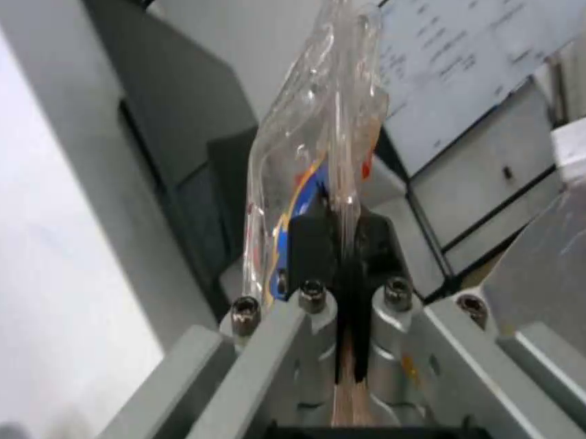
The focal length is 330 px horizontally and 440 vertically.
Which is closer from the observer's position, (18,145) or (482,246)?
(18,145)

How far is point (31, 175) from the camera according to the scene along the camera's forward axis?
2.520ft

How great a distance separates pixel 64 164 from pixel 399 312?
854 millimetres

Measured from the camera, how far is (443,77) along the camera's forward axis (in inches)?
99.00

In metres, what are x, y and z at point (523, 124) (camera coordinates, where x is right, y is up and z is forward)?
(1.877, 0.576, 2.618)

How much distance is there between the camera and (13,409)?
0.872 m

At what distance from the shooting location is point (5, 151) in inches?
30.34

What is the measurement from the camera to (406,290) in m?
0.092

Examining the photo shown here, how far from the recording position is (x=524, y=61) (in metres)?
2.421

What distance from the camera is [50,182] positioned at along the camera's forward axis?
76.1cm

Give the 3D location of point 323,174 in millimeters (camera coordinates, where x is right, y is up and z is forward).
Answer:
(12, 13, 132)

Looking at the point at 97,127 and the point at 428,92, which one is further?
the point at 428,92

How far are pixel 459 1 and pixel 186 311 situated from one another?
2.552m

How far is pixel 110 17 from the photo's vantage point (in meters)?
0.720

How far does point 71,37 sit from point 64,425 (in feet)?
2.502

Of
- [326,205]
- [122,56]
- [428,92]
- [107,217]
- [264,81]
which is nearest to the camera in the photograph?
[326,205]

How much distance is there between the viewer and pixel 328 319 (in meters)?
0.089

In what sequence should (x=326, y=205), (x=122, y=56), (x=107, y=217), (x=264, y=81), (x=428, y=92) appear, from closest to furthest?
(x=326, y=205)
(x=122, y=56)
(x=107, y=217)
(x=428, y=92)
(x=264, y=81)

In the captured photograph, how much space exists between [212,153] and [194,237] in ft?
0.868

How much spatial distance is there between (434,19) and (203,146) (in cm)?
224.7

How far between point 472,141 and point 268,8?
1907 millimetres

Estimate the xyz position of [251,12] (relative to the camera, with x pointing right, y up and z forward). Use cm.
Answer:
(-35.6, 133.5, 285.3)

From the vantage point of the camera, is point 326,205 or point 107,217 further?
point 107,217
